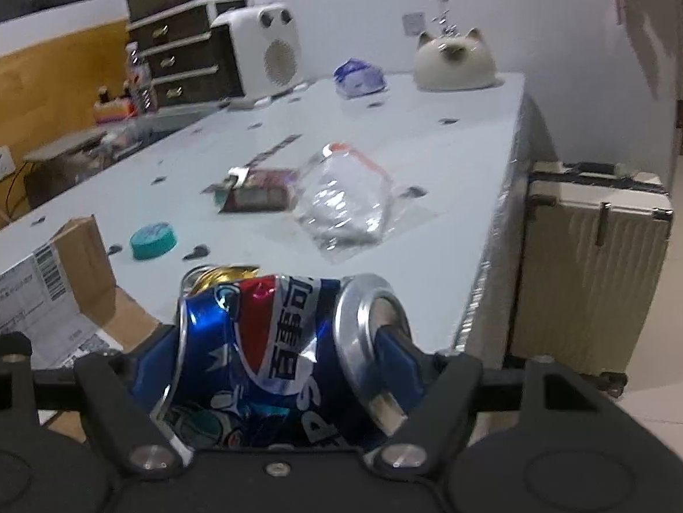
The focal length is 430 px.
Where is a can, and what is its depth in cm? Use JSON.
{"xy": [276, 356], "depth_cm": 12.0}
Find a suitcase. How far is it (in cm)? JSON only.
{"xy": [597, 228], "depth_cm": 70.0}
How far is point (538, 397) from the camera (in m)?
0.068
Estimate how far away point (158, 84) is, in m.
1.176
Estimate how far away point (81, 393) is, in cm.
7.9
